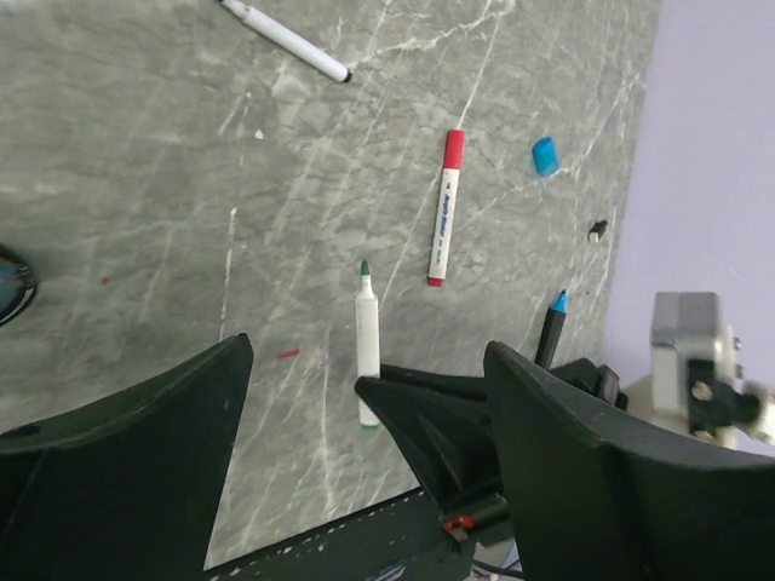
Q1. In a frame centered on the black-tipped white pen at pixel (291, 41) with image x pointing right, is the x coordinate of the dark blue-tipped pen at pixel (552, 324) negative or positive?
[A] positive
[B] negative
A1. A

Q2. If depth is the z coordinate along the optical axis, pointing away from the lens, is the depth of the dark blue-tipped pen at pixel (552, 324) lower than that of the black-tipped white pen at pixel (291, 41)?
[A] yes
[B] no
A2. B

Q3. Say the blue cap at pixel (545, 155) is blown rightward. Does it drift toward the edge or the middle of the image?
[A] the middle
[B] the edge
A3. B

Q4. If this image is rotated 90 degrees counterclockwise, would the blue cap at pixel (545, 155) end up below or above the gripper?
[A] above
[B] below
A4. A

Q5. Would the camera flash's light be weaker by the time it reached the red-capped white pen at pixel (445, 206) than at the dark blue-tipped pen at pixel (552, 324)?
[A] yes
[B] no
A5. B

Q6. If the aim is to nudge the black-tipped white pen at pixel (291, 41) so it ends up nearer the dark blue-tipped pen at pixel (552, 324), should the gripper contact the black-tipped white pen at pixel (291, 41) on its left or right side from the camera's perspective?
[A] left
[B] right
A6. A

